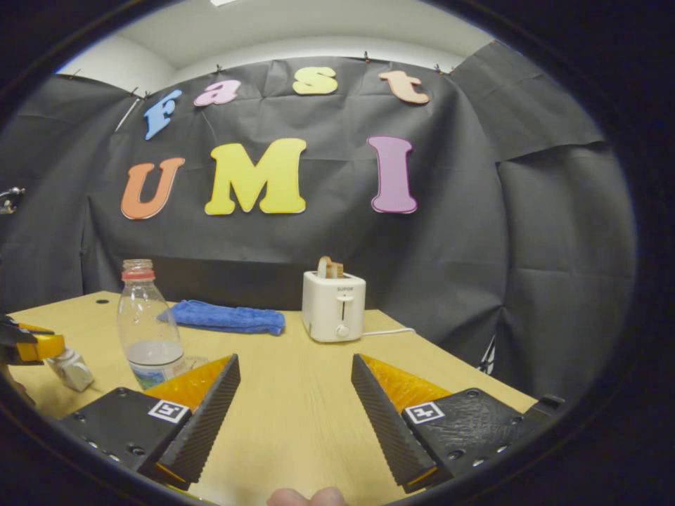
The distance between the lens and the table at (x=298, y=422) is 8.3 in.
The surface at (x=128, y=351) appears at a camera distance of 5.0 in.
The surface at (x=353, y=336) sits 19.7 in from the camera.
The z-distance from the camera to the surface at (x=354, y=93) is 29.3 in.
